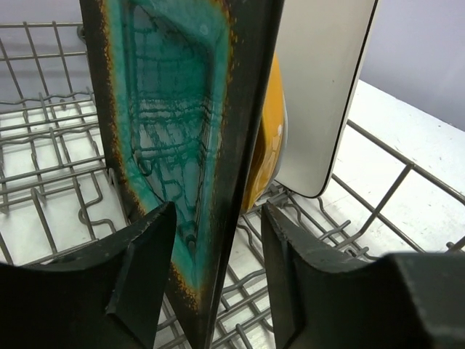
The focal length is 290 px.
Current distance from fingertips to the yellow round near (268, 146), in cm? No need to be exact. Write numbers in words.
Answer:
Four centimetres.
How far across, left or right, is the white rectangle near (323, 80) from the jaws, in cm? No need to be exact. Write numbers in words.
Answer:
Eight centimetres to the right.
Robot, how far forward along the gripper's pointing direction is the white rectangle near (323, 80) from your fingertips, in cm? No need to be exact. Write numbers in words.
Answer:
Twelve centimetres.
